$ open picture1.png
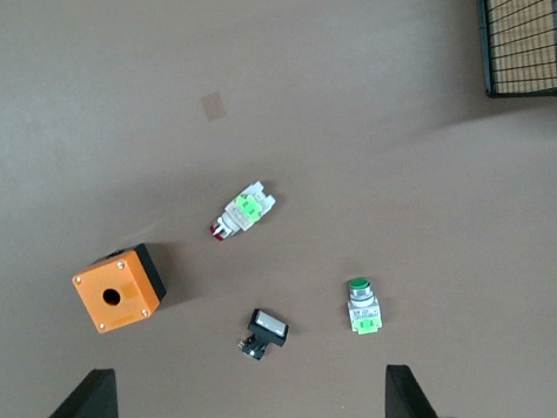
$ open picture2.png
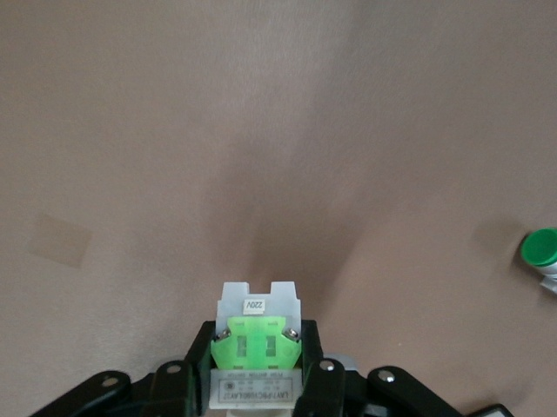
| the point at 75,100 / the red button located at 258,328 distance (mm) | 153 |
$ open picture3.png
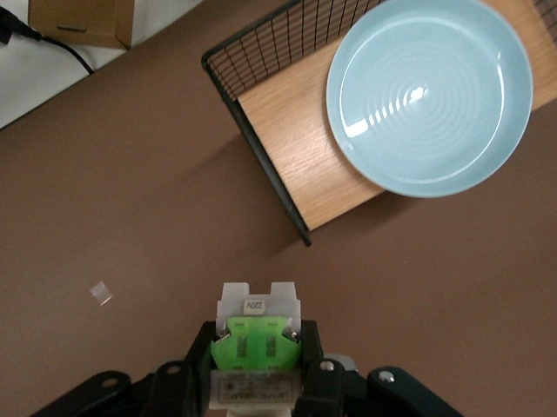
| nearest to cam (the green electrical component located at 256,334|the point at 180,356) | green electrical component located at 256,334 |
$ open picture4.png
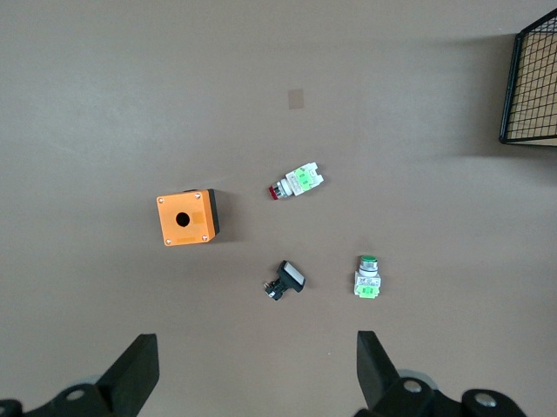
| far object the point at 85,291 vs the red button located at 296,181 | point at 85,291 |
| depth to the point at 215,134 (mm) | 543 |
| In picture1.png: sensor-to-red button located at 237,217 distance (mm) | 540 |
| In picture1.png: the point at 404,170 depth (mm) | 543 |
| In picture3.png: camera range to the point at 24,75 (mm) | 490 |
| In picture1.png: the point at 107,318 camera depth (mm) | 543 |
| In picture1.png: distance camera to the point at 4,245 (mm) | 597 |
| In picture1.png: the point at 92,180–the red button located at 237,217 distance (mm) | 192 |
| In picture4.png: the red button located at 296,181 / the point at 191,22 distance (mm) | 295 |
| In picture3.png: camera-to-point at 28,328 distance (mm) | 513 |
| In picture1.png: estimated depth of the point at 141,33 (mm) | 523 |
